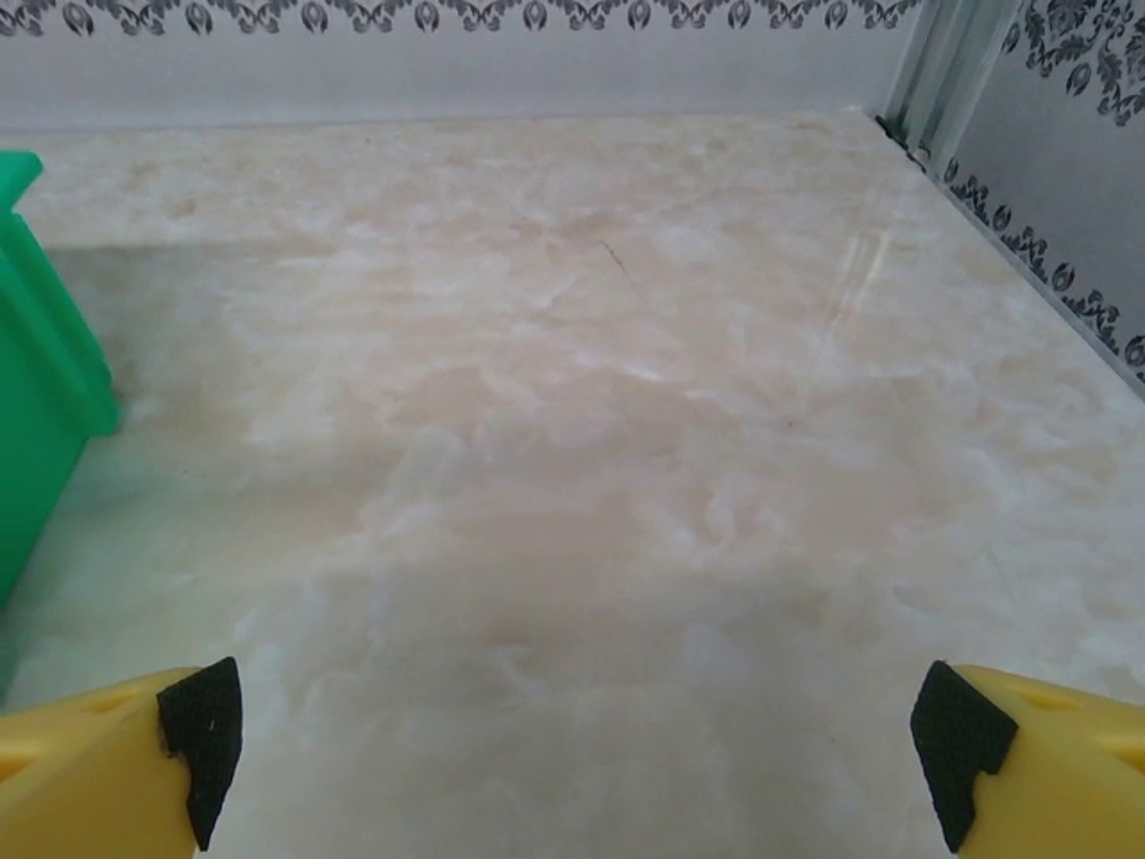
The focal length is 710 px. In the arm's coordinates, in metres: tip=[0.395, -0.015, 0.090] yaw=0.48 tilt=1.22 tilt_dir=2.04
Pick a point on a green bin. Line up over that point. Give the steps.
Green bin: at (34, 358)
Going straight down, the gripper lands: below the picture
Offset right in the picture ≈ -0.148 m
Offset up in the picture ≈ 0.111 m
Picture right, in the arm's axes = (cos(yaw), sin(yaw)) = (cos(0.48), sin(0.48)) = (0.887, 0.462)
Picture up, in the arm's axes = (-sin(yaw), cos(yaw)) = (-0.462, 0.887)
Move = offset right × picture right + offset up × picture up = -0.148 × (0.887, 0.462) + 0.111 × (-0.462, 0.887) = (-0.183, 0.030) m
New position = tip + move = (0.395, -0.015) + (-0.183, 0.030) = (0.212, 0.015) m
Distance to move = √((-0.183)² + 0.030²) = 0.185 m
Lined up before the move (within 0.02 m)? 0.185 ≥ 0.02, so no
